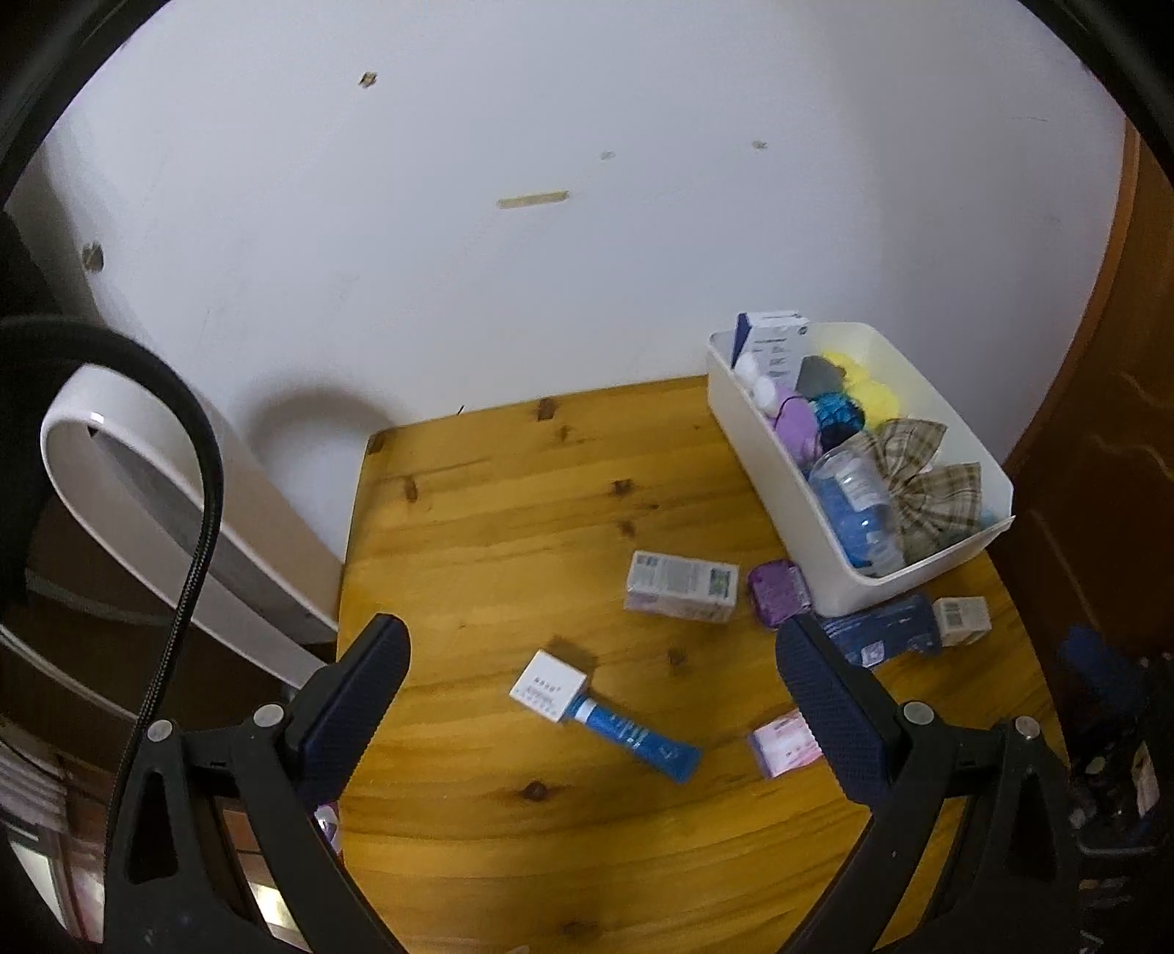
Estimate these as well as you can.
The dark blue pack at pixel (883, 630) is how far from the camera? No need to be exact.
28 cm.
how long is the grey box at pixel (680, 585) actually, not in the image
No need to be exact.
9 cm.
Estimate the real-world distance between the pink packet at pixel (783, 743) and the small beige box at pixel (960, 621). No need to be exact.
19 cm.
Can you see whether the purple tin at pixel (777, 593) or the blue tube at pixel (634, 738) is farther from the camera?
The purple tin.
In the actual world, the wooden table at pixel (477, 514) is how far from the dark blue pack at pixel (883, 630)? No need to be exact.
38 cm.
